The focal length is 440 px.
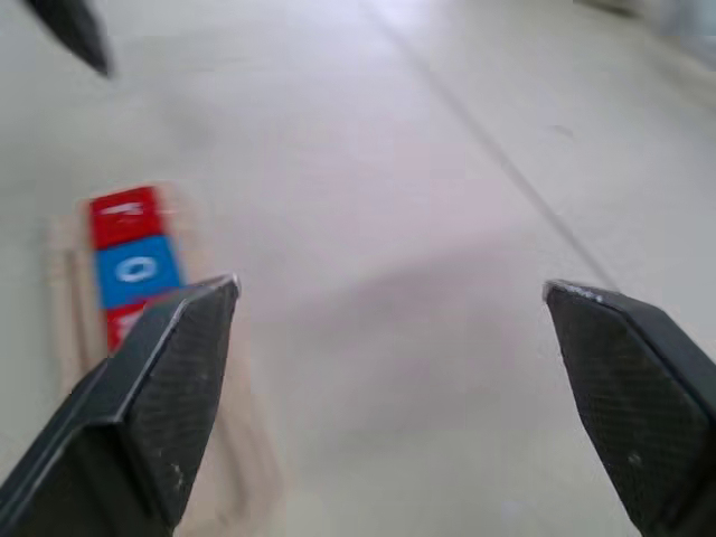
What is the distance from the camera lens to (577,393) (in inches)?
3.44

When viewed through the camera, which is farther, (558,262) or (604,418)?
(558,262)

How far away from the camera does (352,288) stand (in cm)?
17.2

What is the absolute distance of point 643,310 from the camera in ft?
0.238

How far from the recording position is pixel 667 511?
6.1cm

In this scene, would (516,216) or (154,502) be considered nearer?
(154,502)

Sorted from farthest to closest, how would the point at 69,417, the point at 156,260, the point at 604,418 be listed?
1. the point at 156,260
2. the point at 604,418
3. the point at 69,417

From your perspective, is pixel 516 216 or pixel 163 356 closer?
pixel 163 356

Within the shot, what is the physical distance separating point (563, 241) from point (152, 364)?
17.2 cm

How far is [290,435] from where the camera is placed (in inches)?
5.54

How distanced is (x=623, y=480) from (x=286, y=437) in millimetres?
97

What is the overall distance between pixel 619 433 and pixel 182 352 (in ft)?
0.238

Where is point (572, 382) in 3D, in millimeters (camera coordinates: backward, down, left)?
(-90, 23, -45)

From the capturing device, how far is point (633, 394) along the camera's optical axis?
6.9 centimetres

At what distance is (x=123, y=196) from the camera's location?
0.183 meters

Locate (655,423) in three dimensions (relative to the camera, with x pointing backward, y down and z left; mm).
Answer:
(-64, 23, -44)

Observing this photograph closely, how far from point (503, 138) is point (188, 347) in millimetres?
201

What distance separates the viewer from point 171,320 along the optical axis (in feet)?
0.229

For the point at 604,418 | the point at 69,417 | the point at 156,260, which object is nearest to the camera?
the point at 69,417

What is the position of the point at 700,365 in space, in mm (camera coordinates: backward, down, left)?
(-61, 14, -49)

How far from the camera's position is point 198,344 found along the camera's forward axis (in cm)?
7.6

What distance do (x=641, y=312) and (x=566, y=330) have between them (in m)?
0.019

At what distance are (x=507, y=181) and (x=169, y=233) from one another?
0.500 feet
